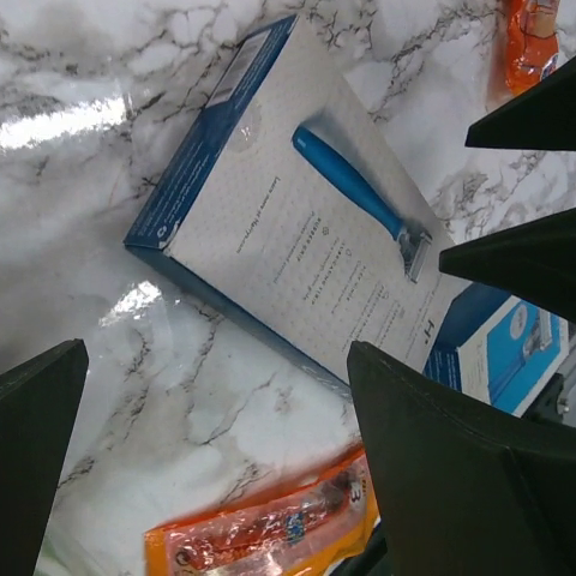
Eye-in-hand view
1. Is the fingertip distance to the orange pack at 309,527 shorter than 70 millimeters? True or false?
False.
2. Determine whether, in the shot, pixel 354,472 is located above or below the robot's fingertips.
Below.
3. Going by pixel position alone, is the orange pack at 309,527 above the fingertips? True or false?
False.
